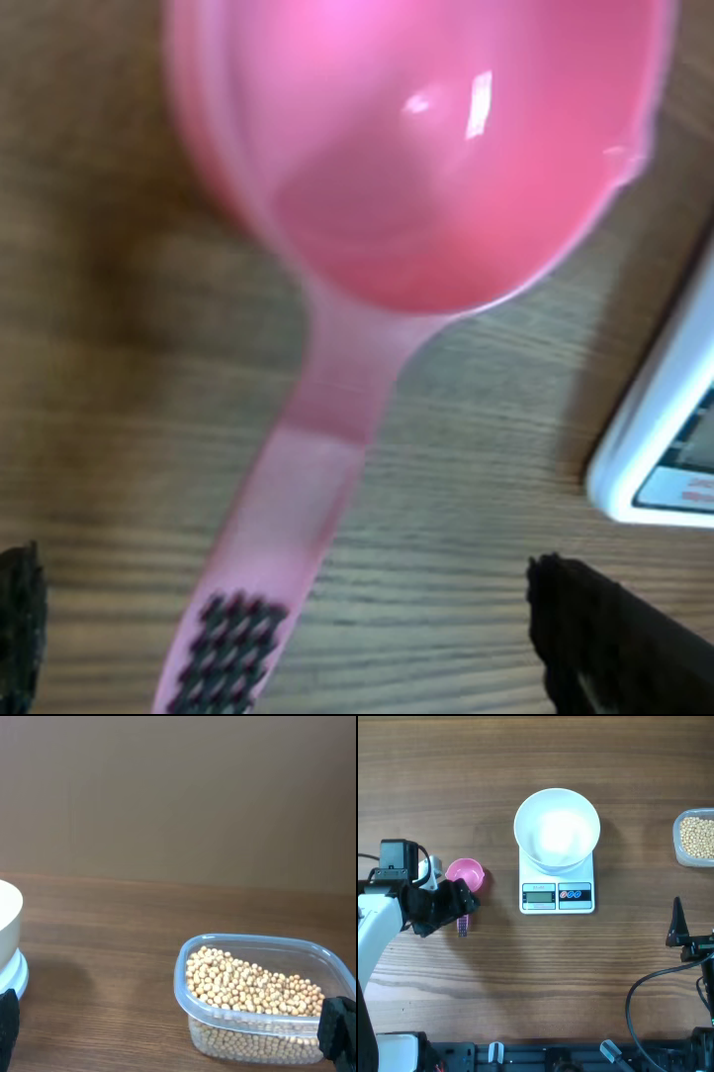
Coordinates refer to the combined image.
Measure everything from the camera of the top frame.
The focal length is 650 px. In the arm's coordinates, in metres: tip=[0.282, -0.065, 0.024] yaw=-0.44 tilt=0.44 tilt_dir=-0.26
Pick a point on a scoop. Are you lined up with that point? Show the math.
Scoop: at (411, 137)
Where the gripper would land: (279, 560)
Gap right in the picture ≈ 0.038 m
Gap up in the picture ≈ 0.061 m
Picture right, in the arm's axes = (cos(yaw), sin(yaw)) = (cos(-0.44), sin(-0.44)) = (0.905, -0.426)
Picture up, in the arm's axes = (-sin(yaw), cos(yaw)) = (0.426, 0.905)
Move = gap right × picture right + gap up × picture up = 0.038 × (0.905, -0.426) + 0.061 × (0.426, 0.905) = (0.060, 0.039) m
New position = tip + move = (0.282, -0.065) + (0.060, 0.039) = (0.342, -0.026) m
Distance to move = √(0.060² + 0.039²) = 0.072 m
Lined up (within 0.02 m)? 0.072 ≥ 0.02, so no
